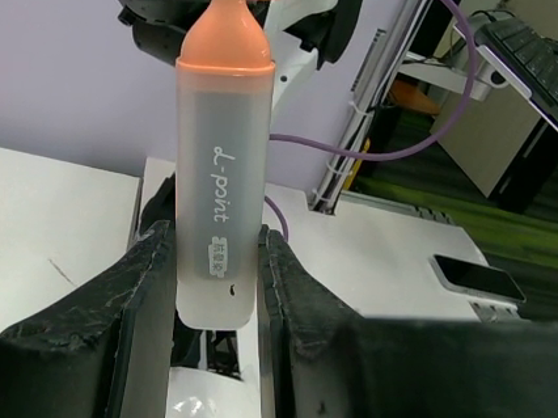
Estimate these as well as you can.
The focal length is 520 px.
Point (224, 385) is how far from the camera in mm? approx. 521 mm
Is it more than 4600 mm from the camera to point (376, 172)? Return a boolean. false
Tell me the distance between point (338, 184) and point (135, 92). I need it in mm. approx. 351 mm
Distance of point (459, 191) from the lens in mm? approx. 3306 mm
